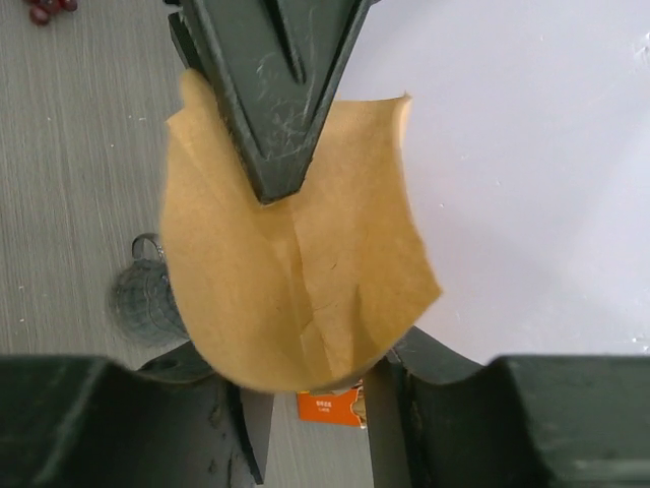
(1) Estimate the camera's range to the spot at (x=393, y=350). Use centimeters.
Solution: 8.6 centimeters
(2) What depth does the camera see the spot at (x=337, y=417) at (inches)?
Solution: 23.3 inches
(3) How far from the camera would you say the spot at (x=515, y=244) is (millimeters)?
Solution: 630 millimeters
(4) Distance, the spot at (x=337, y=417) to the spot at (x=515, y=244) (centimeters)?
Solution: 38.5 centimeters
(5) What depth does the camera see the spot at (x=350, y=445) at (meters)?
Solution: 0.724 meters
